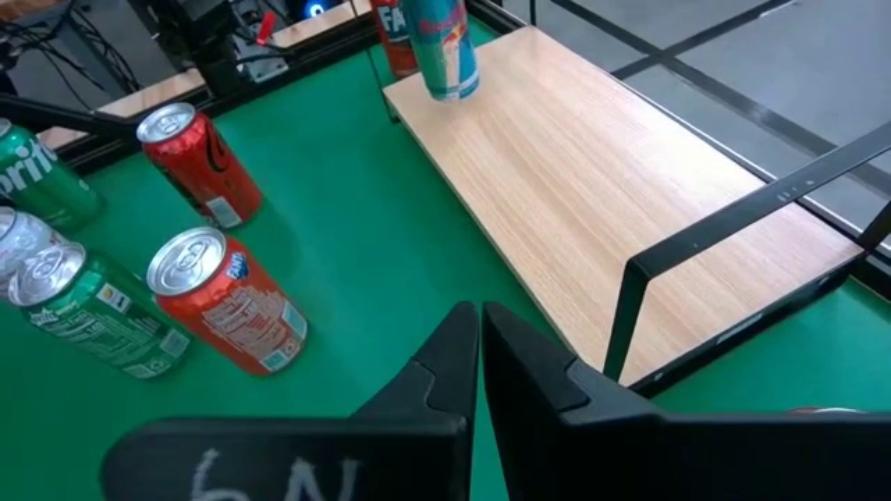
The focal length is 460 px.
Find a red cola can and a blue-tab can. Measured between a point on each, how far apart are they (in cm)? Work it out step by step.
Red cola can: pixel (400, 54), depth ≈ 55.9 cm
Blue-tab can: pixel (443, 77), depth ≈ 41.2 cm
Difference across the image ≈ 9.9 cm
Depth difference = 55.9 - 41.2 = 14.7 cm
Distance = √(difference across the image² + depth difference²) = √(9.9² + 14.7²) = 17.7 cm
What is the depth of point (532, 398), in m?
0.07
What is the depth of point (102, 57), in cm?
156.9
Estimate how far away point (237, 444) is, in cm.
3.4
